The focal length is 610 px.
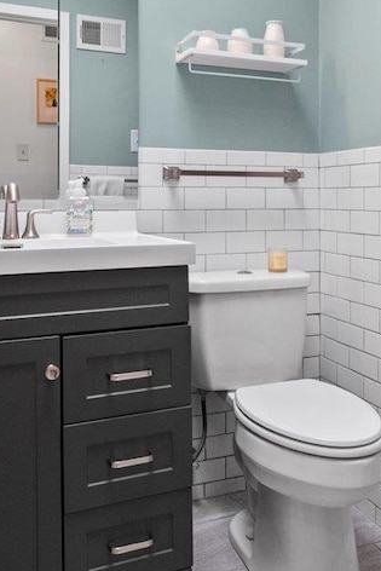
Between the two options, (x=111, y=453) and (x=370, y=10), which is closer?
(x=111, y=453)

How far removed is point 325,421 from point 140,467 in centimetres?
49

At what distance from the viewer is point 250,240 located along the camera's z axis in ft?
7.39

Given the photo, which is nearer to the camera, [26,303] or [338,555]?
[26,303]

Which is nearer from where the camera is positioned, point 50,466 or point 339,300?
point 50,466

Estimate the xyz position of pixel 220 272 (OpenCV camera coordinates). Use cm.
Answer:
(11, -5, 214)

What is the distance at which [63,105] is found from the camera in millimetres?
1945

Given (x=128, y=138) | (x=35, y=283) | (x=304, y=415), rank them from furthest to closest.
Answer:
(x=128, y=138) → (x=304, y=415) → (x=35, y=283)

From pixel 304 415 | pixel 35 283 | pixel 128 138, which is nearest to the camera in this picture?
pixel 35 283

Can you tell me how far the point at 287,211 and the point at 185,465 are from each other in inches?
41.6

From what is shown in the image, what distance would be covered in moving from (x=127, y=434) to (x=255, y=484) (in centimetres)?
54

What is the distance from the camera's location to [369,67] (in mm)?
1998

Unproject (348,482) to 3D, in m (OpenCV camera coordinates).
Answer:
(0.39, 0.46, 1.58)

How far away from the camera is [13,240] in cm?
182

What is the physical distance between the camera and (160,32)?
2.03 m

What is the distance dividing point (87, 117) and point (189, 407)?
0.99m

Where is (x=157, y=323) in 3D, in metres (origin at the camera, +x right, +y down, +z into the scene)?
(-0.08, 0.09, 1.55)

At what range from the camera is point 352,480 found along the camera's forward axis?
1575 mm

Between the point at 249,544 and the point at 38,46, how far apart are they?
1.67m

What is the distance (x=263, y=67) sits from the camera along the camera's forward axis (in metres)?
2.10

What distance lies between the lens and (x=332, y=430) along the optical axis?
1628mm

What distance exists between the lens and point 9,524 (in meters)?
1.49

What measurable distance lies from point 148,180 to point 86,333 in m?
0.77
